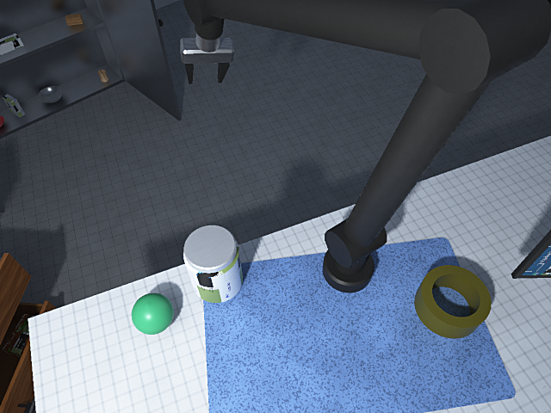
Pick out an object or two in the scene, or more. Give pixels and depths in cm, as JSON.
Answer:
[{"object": "ball", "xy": [152, 313], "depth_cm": 69.3}]

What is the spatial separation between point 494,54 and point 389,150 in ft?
0.597

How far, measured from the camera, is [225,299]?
29.86 inches

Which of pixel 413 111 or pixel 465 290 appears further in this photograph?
pixel 465 290

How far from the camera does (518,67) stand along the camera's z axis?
2316mm

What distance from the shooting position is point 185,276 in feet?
2.629

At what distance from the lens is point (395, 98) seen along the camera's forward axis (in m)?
2.175

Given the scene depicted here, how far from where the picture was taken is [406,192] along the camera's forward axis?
1.752 feet

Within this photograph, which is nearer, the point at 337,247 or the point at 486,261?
the point at 337,247

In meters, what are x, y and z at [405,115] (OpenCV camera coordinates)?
(0.132, -0.092, 0.449)

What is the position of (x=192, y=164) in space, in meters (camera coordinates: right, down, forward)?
(-0.360, -0.181, 1.923)

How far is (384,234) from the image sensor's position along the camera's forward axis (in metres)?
0.696

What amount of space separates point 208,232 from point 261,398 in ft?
0.876

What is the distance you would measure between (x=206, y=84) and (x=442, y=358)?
6.113ft

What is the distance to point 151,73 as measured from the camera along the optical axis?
1980mm

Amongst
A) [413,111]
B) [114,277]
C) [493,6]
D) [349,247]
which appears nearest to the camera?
[493,6]

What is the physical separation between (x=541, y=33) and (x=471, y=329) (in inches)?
19.73

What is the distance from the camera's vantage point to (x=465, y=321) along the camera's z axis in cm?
69.6
